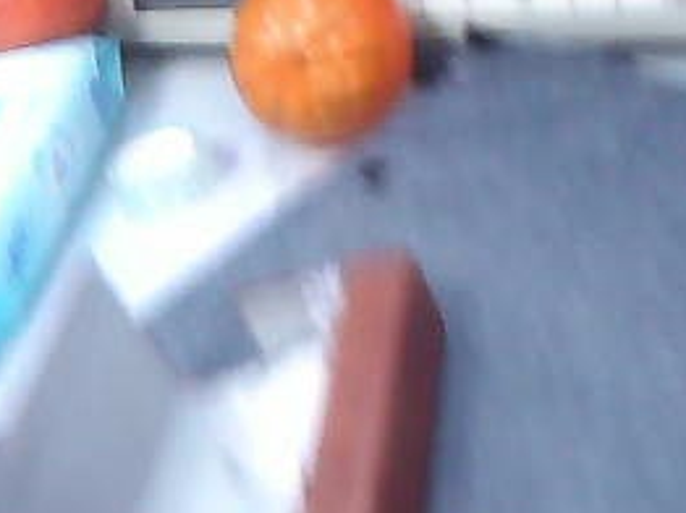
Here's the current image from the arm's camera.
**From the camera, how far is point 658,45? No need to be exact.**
19 inches

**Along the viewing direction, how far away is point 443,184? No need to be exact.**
17 inches

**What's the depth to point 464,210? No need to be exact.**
16 inches

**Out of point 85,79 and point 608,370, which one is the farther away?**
Point 85,79

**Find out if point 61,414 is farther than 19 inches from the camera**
No

